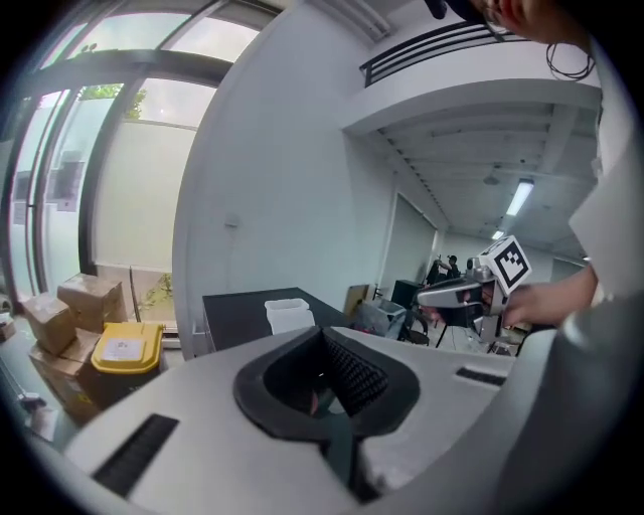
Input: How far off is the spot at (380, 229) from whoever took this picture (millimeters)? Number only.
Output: 2036
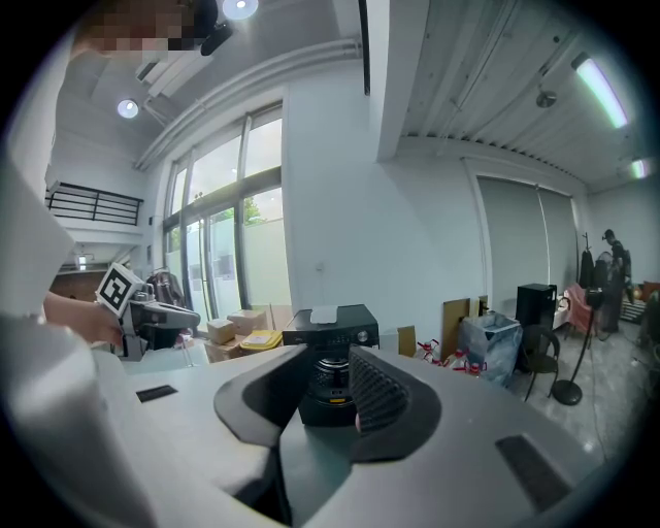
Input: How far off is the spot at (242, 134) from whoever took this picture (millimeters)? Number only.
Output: 2209
